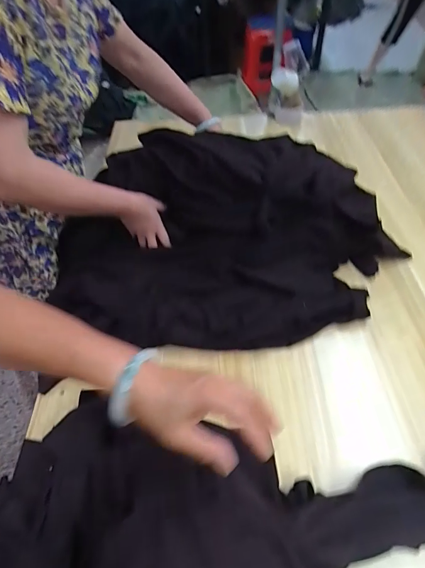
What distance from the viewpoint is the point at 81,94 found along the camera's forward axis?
0.591 meters

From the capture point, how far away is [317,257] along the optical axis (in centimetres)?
66.5

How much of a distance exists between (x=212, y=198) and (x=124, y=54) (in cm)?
35.4

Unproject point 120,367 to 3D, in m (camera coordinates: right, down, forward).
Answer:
(-0.086, 0.078, 0.335)

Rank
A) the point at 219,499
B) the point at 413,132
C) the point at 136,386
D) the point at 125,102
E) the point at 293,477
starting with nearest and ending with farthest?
the point at 136,386
the point at 219,499
the point at 293,477
the point at 413,132
the point at 125,102

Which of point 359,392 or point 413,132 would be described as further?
point 413,132

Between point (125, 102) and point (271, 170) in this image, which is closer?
point (271, 170)

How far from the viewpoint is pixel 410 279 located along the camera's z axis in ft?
2.167

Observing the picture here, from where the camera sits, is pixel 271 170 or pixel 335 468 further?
pixel 271 170

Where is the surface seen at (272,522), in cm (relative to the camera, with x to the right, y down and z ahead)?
(6.4, 25.4, 38.3)

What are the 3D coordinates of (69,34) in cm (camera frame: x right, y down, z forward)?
(-22.4, -39.1, 56.1)

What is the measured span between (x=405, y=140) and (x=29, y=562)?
1090mm

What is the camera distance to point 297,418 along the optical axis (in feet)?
1.740

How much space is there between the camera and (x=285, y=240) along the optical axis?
0.663 m

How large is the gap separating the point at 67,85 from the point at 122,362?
44.3 centimetres

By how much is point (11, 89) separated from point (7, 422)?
115.0 centimetres

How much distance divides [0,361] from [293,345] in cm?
43.4

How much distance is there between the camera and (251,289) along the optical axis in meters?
0.605

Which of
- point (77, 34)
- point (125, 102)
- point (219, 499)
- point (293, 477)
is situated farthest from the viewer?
point (125, 102)

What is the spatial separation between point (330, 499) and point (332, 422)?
0.374 feet

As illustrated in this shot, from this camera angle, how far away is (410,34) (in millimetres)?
1988

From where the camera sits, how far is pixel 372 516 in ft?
1.377

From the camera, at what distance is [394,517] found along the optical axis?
0.421 meters
